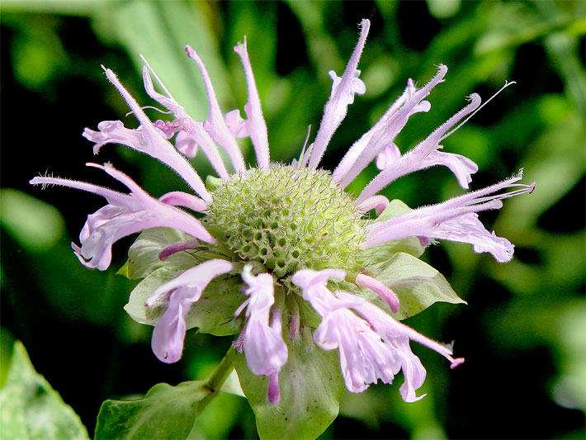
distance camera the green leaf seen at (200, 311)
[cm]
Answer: It's about 10.3 cm away.
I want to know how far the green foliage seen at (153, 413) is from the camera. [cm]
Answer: Somewhere near 10.5 cm.
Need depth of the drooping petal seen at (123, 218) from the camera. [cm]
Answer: 9.9 cm, roughly.
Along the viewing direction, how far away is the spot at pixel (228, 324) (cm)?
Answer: Around 10.3 cm.
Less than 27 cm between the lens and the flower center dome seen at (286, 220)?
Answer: Yes.
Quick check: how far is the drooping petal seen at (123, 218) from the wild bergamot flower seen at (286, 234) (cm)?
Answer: That's roughly 2.0 cm.
